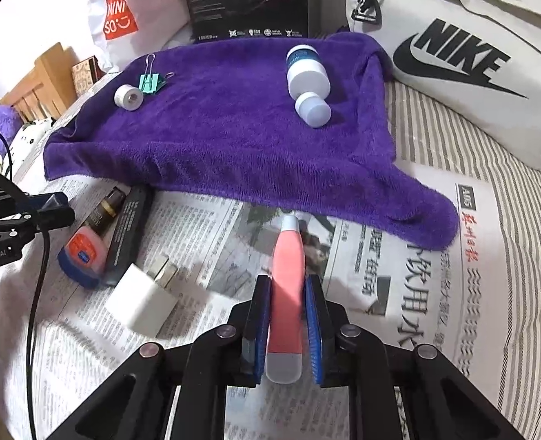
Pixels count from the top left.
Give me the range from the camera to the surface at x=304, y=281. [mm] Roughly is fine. 119
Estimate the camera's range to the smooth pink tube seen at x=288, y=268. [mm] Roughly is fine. 123
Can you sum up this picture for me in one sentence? A two-fingered black gripper reaches towards a slim pink object lying on a newspaper, with a purple towel and various small items around it.
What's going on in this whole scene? A black gripper is positioned around a pink object with pale ends that rests on sheets of newspaper. Behind it is a folded purple towel with a small white bottle and a binder clip on it, and a white plug and other small items lie to the left. Bags and a striped fabric fill the edges of the view.
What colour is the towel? The towel is purple.
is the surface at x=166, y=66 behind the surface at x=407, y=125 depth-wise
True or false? True.
